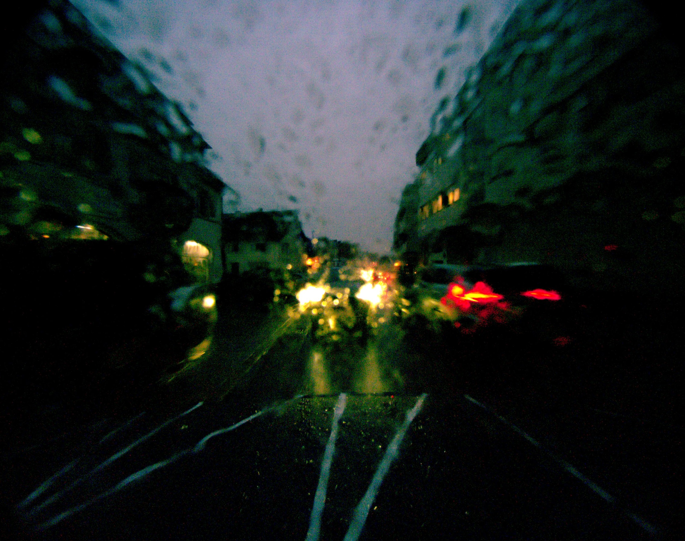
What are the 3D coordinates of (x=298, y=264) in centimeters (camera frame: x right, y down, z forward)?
(-704, -128, 3710)

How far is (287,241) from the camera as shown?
3321 cm

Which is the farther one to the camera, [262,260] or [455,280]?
[262,260]

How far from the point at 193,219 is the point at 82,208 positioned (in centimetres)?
606

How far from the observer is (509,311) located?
3242 millimetres

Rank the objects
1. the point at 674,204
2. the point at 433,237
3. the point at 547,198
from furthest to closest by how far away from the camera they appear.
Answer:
the point at 433,237, the point at 547,198, the point at 674,204

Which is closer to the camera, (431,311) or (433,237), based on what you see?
(431,311)

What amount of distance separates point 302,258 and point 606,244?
3532 centimetres

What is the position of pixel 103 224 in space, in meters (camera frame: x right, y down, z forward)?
(-8.41, -1.70, 8.40)

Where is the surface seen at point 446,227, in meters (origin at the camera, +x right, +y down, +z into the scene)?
(6.52, -2.87, 15.24)

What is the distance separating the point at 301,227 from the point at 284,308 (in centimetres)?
2820

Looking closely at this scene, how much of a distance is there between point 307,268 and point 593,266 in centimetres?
3712

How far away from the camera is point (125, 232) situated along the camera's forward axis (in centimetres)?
932

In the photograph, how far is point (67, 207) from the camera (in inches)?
286

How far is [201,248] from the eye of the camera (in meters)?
15.0

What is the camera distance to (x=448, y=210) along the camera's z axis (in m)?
15.1

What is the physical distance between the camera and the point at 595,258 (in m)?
7.14

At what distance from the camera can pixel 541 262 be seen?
9037 mm

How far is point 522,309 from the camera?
3178 millimetres

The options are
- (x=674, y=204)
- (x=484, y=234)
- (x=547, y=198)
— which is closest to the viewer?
(x=674, y=204)

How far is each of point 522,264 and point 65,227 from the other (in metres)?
16.2

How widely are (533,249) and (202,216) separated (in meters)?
17.7
